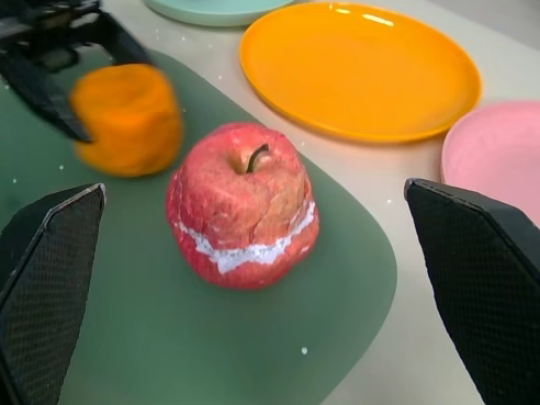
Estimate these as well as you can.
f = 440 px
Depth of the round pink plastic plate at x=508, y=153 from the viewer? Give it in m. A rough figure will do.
Roughly 0.30 meters from the viewpoint.
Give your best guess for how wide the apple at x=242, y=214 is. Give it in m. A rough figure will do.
I'd say 0.07 meters.
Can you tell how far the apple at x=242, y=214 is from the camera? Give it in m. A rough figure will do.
Around 0.19 meters.
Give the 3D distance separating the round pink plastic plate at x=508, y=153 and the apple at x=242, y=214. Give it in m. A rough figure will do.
approx 0.23 meters
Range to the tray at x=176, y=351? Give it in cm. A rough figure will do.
21 centimeters from the camera.
